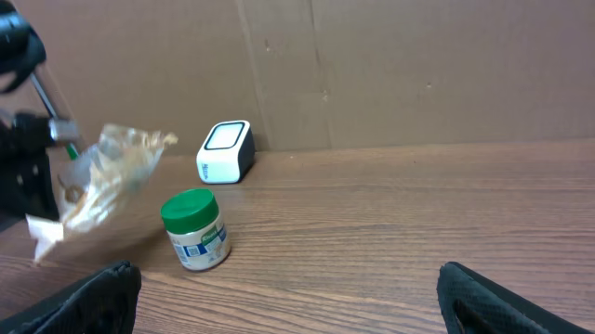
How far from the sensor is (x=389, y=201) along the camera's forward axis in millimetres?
436

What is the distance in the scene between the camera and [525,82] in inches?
19.13

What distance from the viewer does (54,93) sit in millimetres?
865

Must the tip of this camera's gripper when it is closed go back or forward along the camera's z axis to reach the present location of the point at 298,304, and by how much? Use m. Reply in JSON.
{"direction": "forward", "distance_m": 0.211}

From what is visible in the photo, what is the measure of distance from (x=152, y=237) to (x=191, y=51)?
40.7 centimetres

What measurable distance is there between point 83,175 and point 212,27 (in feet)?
1.349

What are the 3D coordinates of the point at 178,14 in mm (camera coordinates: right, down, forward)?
(-241, -316, 624)

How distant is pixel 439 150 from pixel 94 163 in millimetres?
534

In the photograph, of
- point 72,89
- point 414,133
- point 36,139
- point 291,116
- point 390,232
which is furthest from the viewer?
point 72,89

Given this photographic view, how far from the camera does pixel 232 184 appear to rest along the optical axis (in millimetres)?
578

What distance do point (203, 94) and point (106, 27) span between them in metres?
0.279

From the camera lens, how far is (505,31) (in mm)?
464

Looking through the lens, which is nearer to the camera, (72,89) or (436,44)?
(436,44)

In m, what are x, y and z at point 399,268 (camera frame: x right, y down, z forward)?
(0.112, 0.111, 0.323)

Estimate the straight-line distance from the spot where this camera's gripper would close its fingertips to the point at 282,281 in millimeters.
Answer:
261

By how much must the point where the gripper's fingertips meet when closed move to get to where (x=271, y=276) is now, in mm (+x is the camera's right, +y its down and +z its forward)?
(-27, 93, 253)

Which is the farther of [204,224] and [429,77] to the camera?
[429,77]

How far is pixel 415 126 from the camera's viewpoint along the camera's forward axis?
575 millimetres

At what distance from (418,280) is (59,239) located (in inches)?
14.83

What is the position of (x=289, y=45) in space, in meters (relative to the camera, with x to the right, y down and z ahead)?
(-0.010, -0.231, 0.580)

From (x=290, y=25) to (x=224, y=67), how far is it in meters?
0.173

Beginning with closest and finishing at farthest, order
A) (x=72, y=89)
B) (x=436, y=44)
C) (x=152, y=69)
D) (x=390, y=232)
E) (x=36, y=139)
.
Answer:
1. (x=36, y=139)
2. (x=390, y=232)
3. (x=436, y=44)
4. (x=152, y=69)
5. (x=72, y=89)

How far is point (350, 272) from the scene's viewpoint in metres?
0.330

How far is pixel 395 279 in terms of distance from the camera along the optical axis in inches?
12.23

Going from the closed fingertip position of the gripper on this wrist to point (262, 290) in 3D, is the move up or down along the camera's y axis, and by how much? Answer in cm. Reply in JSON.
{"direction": "down", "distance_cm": 10.3}

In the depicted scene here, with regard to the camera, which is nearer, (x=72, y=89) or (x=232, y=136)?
(x=232, y=136)

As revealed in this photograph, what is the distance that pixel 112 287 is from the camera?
82 mm
